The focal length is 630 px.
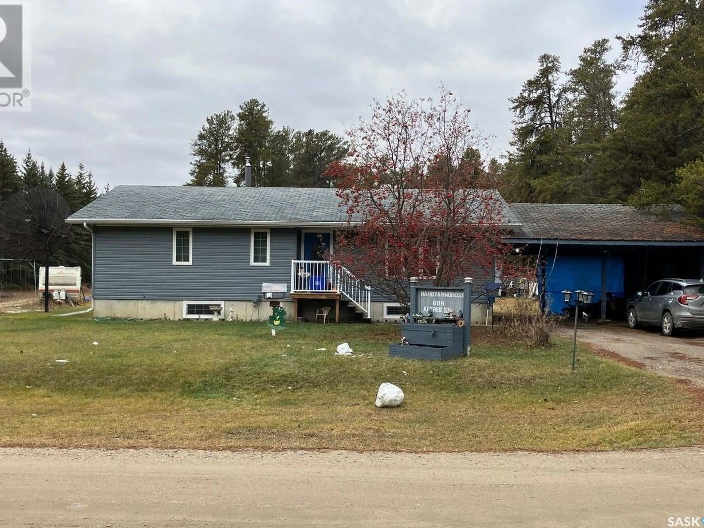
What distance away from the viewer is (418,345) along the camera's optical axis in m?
12.1

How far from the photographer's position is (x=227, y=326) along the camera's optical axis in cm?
1799

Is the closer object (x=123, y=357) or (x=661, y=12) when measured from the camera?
(x=123, y=357)

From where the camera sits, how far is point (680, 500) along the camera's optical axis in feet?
16.3

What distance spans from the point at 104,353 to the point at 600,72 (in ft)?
128

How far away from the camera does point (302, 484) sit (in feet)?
17.8

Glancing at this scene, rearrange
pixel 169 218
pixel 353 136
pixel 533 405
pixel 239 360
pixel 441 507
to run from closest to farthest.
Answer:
pixel 441 507
pixel 533 405
pixel 239 360
pixel 353 136
pixel 169 218

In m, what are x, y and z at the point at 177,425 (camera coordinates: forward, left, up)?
(8.04, 2.24, -2.07)

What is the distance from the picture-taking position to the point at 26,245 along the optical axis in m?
26.3

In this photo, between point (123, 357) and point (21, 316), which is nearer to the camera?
point (123, 357)

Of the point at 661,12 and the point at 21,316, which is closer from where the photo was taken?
the point at 21,316

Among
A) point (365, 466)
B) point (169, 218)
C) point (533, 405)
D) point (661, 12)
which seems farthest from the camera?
point (661, 12)

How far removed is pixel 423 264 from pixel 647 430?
8.08 metres

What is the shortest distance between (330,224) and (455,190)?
17.3 feet

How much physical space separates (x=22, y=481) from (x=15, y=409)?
4449mm

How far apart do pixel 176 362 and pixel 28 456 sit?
568cm

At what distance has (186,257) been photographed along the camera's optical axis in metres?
20.5

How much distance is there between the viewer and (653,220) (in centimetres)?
2205

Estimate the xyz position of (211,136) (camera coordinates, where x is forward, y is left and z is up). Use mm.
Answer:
(56022, 12532, 11370)

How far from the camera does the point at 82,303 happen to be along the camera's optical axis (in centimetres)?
3377

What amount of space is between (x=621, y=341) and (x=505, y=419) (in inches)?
342

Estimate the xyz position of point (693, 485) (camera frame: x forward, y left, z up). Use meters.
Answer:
(5.36, -2.88, -1.86)

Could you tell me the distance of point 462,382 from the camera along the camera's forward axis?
1033 centimetres
